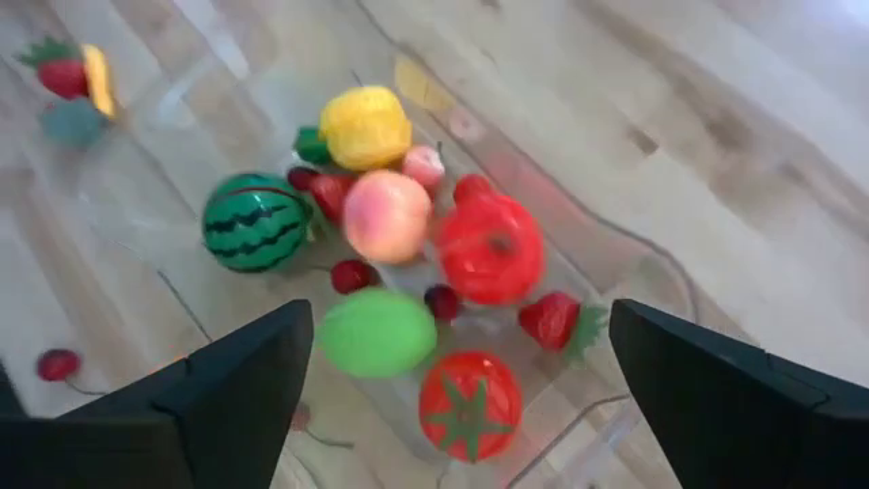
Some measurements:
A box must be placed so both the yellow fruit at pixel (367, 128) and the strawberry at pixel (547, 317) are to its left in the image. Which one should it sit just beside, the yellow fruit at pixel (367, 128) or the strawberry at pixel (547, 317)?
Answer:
the strawberry
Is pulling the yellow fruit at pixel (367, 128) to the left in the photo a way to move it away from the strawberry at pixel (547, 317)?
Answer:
yes
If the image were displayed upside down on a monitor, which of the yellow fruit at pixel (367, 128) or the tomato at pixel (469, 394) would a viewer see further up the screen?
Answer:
the tomato
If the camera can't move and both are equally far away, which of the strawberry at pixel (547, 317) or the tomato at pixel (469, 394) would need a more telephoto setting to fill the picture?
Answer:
the strawberry
